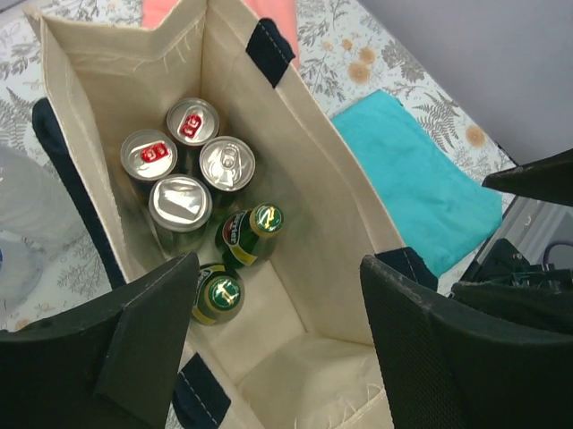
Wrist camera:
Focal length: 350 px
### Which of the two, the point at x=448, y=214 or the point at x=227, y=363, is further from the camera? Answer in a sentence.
The point at x=448, y=214 sits farther back.

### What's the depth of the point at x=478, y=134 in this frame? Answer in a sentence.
I'd say 24.4in.

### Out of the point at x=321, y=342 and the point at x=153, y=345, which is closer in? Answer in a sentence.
The nearer one is the point at x=153, y=345.

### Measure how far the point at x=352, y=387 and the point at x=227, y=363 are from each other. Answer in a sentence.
I get 8.5in.

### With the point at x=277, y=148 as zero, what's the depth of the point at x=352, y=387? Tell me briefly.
Around -2.5in, I think.

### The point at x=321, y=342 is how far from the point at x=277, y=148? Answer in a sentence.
The distance is about 8.2in.

